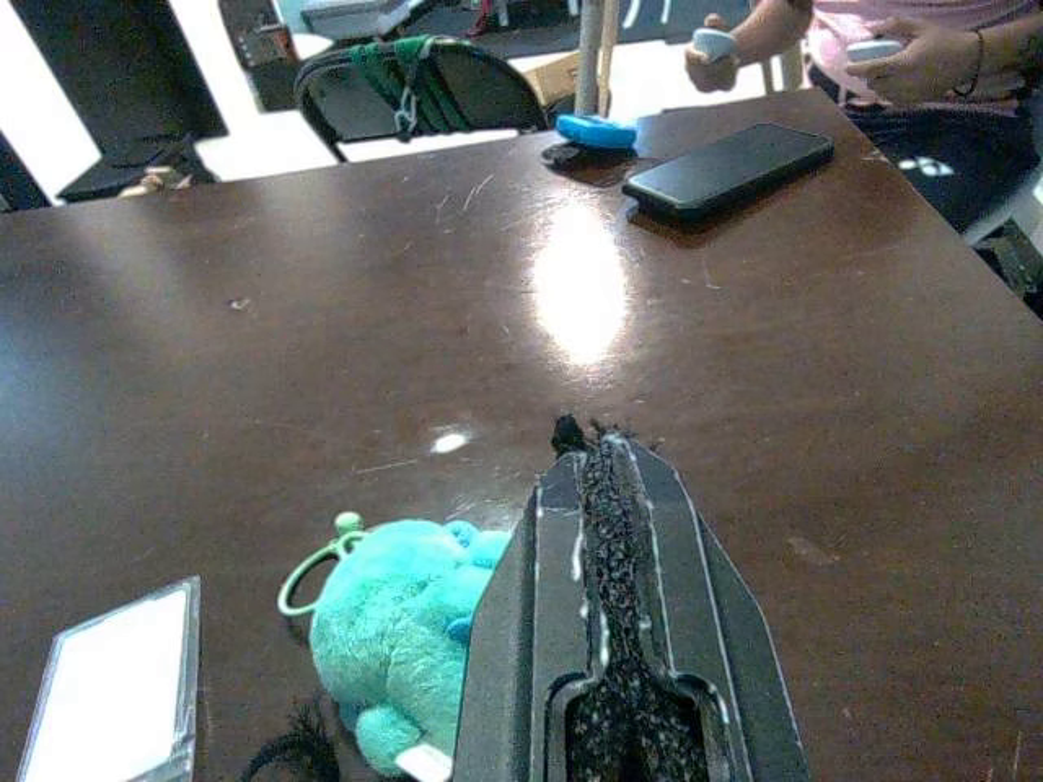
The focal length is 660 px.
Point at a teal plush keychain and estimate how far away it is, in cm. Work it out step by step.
Pixel: (391, 626)
Edge pixels: (350, 732), (406, 519)
Apparent size = √((406 - 350)² + (732 - 519)²) = 220 px
True size ≈ 7.5 cm
Depth = focal length · true size / apparent size = 660 · 7.5 / 220 = 22.5 cm
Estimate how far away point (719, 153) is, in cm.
50.7
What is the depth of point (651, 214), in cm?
48.4
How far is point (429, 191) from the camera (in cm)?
59.0
